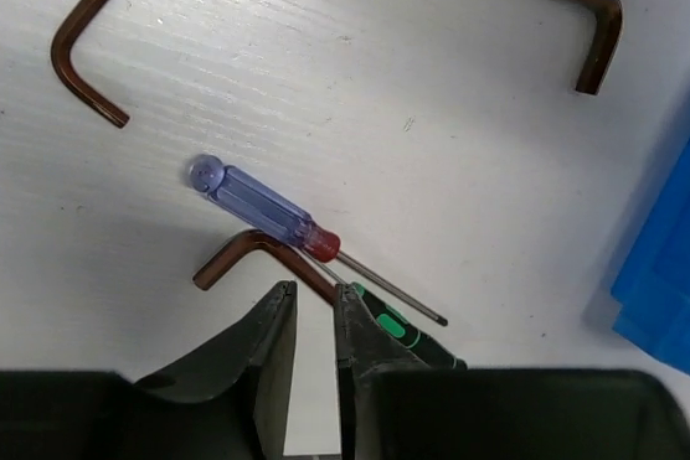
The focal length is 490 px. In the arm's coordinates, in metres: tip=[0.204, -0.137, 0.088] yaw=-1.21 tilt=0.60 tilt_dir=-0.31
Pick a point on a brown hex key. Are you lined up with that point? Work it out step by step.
Brown hex key: pixel (75, 17)
Spot straight below the gripper: (257, 216)
Error right in the picture ≈ -0.055 m
Error up in the picture ≈ 0.077 m
Picture right, in the arm's axes = (cos(yaw), sin(yaw)) = (cos(-1.21), sin(-1.21)) = (0.353, -0.936)
Picture up, in the arm's axes = (-sin(yaw), cos(yaw)) = (0.936, 0.353)
Move = error right · picture right + error up · picture up = -0.055 · (0.353, -0.936) + 0.077 · (0.936, 0.353) = (0.053, 0.079) m
New position = tip + move = (0.204, -0.137) + (0.053, 0.079) = (0.257, -0.058) m
Distance to move = √(0.053² + 0.079²) = 0.095 m
Lined up (within 0.02 m)? 0.095 ≥ 0.02, so no
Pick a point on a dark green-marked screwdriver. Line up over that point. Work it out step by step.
Dark green-marked screwdriver: pixel (417, 340)
Spot straight below the gripper: (257, 216)
Error right in the picture ≈ 0.084 m
Error up in the picture ≈ -0.086 m
Picture right, in the arm's axes = (cos(yaw), sin(yaw)) = (cos(-1.21), sin(-1.21)) = (0.353, -0.936)
Picture up, in the arm's axes = (-sin(yaw), cos(yaw)) = (0.936, 0.353)
Move = error right · picture right + error up · picture up = 0.084 · (0.353, -0.936) + (-0.086) · (0.936, 0.353) = (-0.051, -0.109) m
New position = tip + move = (0.204, -0.137) + (-0.051, -0.109) = (0.153, -0.246) m
Distance to move = √((-0.051)² + (-0.109)²) = 0.120 m
Lined up already (within 0.02 m)? 0.120 ≥ 0.02, so no
